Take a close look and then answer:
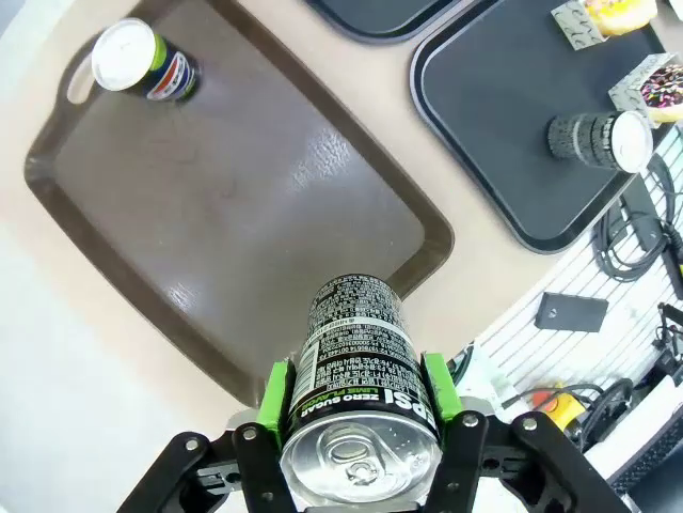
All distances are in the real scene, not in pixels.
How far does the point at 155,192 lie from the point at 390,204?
0.23 metres

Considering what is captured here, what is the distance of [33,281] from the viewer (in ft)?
1.21

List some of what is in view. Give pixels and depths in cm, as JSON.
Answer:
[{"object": "brown tray", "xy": [247, 214], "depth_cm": 36.0}]

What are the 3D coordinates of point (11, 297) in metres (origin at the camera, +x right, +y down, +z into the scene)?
(-0.434, 0.047, 0.374)

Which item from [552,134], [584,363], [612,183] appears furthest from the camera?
[584,363]

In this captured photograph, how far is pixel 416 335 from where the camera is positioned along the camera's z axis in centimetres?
41.4

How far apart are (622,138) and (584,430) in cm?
61.8

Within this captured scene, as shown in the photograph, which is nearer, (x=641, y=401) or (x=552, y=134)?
(x=552, y=134)

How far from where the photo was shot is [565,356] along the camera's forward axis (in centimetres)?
61.2

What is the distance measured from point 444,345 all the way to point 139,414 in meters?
0.39

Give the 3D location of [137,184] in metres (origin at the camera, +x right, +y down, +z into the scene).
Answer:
(-0.204, -0.077, 0.344)

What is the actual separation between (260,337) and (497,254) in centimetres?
26.6

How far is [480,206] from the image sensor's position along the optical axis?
1.222ft

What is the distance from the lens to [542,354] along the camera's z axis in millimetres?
604

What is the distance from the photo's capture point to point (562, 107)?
34.4 cm

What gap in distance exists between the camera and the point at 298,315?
1.288 ft

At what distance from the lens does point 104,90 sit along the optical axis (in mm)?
313

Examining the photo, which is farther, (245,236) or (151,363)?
(151,363)
